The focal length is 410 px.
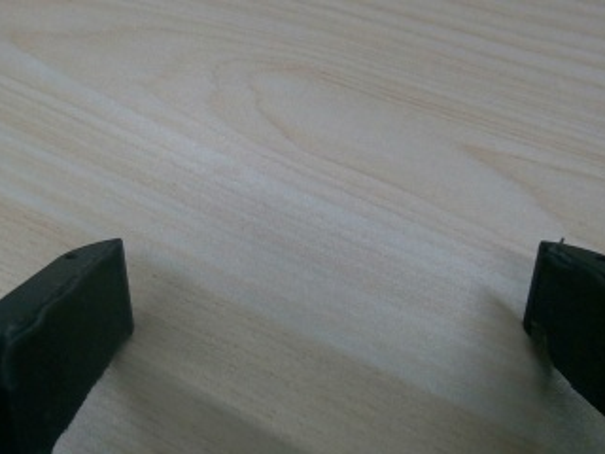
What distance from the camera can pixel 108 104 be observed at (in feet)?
0.417

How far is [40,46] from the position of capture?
138mm

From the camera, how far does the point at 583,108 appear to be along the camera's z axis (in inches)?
5.20

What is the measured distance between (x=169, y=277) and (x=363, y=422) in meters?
0.057

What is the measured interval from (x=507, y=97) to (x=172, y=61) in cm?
11.0

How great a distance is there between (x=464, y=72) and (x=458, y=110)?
1.7 centimetres

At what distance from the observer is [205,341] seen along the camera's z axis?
3.78 inches

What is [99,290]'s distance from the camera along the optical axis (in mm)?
67

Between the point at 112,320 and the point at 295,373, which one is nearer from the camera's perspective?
the point at 112,320

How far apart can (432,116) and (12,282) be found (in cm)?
12.6

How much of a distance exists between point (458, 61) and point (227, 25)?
0.081 m

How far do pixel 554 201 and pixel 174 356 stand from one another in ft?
0.357

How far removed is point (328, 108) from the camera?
12.9 centimetres

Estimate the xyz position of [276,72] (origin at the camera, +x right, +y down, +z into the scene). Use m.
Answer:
(-0.009, -0.051, 0.135)

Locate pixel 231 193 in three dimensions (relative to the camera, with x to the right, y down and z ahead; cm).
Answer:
(-2.0, -0.9, 11.4)

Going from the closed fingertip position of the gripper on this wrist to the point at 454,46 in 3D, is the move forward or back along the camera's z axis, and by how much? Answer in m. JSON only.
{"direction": "forward", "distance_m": 0.031}

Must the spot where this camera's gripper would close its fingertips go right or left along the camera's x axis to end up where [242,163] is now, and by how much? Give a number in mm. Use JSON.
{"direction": "left", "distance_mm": 23}

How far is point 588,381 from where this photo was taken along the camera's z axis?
7.5 cm

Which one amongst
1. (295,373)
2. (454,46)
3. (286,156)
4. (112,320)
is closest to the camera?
(112,320)

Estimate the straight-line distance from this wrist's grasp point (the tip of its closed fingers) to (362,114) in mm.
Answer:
46

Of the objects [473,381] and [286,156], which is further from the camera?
[286,156]

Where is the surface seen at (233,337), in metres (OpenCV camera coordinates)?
(-0.016, 0.026, 0.097)

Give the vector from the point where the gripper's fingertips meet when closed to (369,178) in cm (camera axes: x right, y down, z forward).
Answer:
(1.4, -2.0, 0.5)

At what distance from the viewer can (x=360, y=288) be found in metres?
0.103

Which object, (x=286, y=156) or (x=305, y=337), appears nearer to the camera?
(x=305, y=337)

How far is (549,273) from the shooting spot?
8.0 centimetres

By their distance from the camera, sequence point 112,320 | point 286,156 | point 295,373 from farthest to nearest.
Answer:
point 286,156, point 295,373, point 112,320
